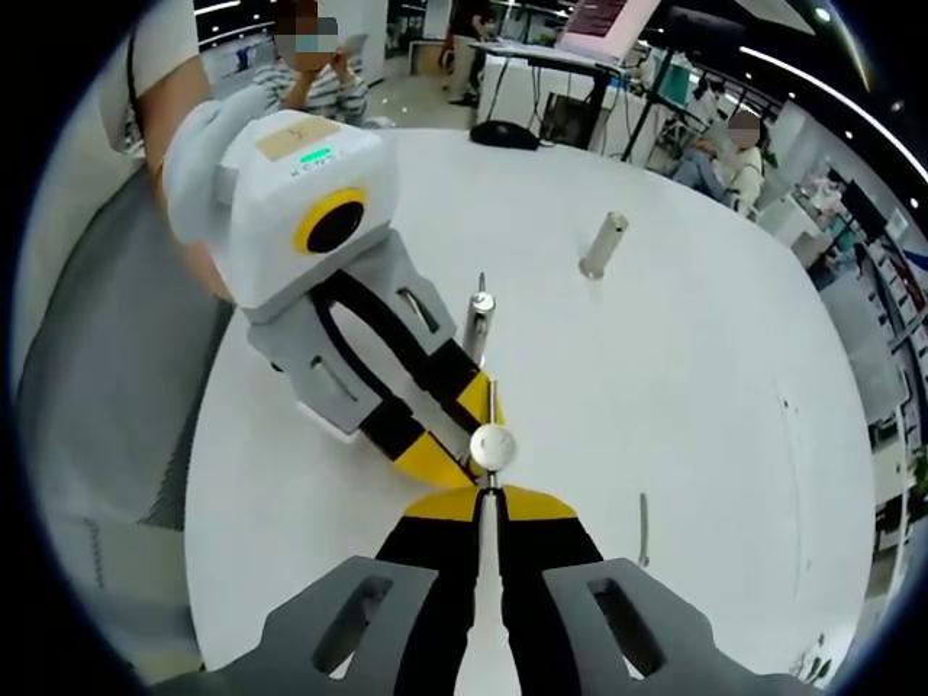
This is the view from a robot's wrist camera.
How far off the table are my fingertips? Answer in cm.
The tips are 4.3 cm up.
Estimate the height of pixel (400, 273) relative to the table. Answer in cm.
Its height is 7.6 cm.
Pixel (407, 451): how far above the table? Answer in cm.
Its height is 5.1 cm.
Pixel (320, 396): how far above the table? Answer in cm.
Its height is 6.8 cm.
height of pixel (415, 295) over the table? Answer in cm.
Its height is 7.0 cm.
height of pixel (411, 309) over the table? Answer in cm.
It's 6.8 cm up.
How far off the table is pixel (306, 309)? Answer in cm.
Its height is 8.4 cm.
